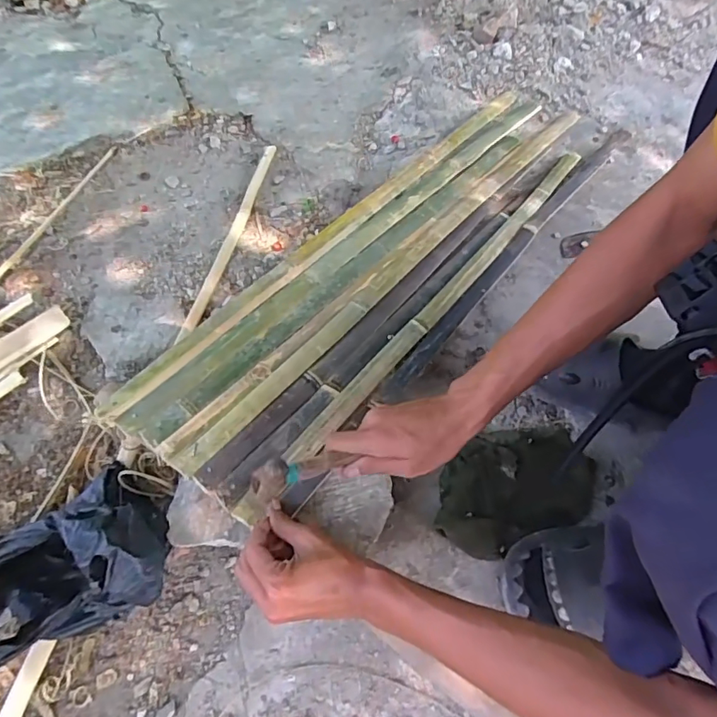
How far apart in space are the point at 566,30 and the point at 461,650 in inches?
53.99

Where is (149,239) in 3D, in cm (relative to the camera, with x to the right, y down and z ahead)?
(-38.3, -22.3, 88.1)

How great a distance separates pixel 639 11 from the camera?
122.6cm

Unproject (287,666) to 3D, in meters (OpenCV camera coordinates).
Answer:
(-0.075, 0.321, 0.544)

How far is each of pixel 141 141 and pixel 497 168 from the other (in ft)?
2.592

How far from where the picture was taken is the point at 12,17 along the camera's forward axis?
155.9 cm

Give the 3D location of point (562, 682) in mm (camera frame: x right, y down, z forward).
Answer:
(141, 221, 357)

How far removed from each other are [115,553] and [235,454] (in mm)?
150

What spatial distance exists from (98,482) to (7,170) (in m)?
0.835

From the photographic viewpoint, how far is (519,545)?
57.4cm

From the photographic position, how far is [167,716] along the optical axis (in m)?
0.526

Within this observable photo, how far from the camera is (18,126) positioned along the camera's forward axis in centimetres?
112.5

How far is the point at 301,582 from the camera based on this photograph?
1.532 feet

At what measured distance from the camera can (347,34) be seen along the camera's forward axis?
4.217 feet

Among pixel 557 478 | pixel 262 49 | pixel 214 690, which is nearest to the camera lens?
pixel 214 690

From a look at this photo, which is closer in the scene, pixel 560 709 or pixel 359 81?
pixel 560 709

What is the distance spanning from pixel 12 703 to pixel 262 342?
45.1cm

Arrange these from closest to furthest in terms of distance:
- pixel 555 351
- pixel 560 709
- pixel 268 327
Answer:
pixel 560 709 → pixel 555 351 → pixel 268 327

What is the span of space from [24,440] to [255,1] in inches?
56.40

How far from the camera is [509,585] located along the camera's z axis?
0.556 metres

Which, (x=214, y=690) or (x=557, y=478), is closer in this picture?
(x=214, y=690)

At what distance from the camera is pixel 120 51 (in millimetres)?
1318

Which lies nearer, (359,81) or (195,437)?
(195,437)
